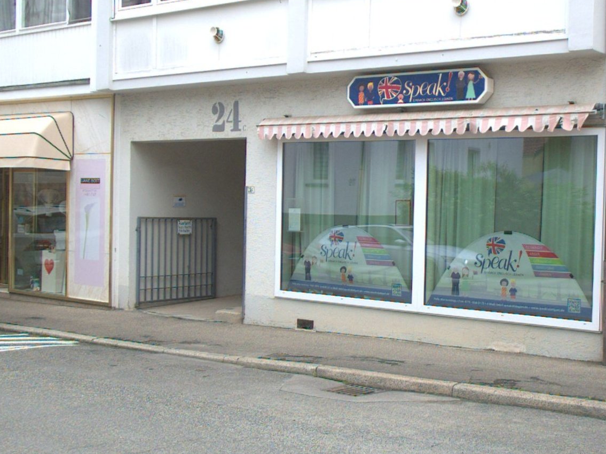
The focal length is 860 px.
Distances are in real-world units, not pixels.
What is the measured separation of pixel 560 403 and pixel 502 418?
0.67 meters

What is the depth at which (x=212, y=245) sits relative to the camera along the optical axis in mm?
15762

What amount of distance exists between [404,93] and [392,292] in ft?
8.05

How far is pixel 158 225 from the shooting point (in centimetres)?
1474

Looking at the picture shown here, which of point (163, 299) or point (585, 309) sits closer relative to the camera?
point (585, 309)

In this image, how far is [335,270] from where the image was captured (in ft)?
38.7

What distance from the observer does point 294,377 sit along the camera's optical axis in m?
9.48

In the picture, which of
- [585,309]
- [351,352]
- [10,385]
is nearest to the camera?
[10,385]

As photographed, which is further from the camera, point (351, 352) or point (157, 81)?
point (157, 81)

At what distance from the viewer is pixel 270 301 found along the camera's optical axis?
12.4 metres

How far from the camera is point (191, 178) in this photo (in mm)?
15319

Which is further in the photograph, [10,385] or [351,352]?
[351,352]

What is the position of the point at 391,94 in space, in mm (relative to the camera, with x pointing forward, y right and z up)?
(10832, 1114, 1595)

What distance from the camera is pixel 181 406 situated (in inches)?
305

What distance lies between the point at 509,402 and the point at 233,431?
275 centimetres

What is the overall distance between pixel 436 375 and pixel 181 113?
21.1 feet

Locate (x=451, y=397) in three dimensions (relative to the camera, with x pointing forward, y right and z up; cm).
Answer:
(832, 145, -160)

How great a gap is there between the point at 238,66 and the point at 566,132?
4.92 meters

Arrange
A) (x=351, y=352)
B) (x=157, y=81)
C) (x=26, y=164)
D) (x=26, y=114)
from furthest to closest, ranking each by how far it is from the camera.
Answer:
(x=26, y=114), (x=26, y=164), (x=157, y=81), (x=351, y=352)

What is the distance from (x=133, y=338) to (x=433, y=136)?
489 cm

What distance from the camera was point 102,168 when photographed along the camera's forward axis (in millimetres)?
14565

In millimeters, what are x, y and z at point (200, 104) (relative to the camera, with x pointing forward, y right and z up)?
(13261, -1534, 1766)

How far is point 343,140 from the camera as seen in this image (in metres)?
11.5
